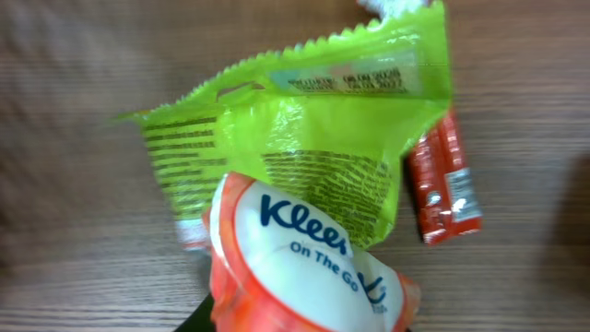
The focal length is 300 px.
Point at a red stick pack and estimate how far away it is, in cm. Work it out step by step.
Position in the image: (449, 217)
Endpoints: (427, 134), (454, 235)
Size in pixels = √((454 − 427)² + (235 − 134)²) = 105 px
True size ≈ 6.2 cm
Depth = focal length × true size ÷ size in pixels = 300 × 6.2 ÷ 105 = 17.7 cm
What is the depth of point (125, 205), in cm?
18.4
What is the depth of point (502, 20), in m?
0.168
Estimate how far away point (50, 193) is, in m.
0.184
